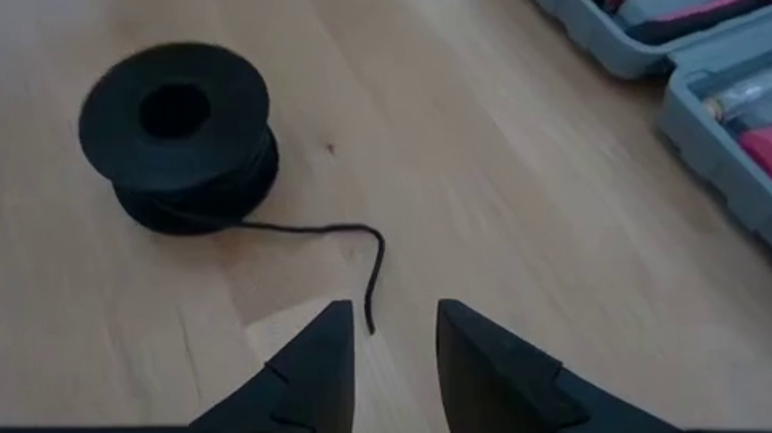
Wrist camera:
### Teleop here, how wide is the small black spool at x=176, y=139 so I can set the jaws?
60 millimeters

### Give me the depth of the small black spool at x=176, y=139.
174 millimeters

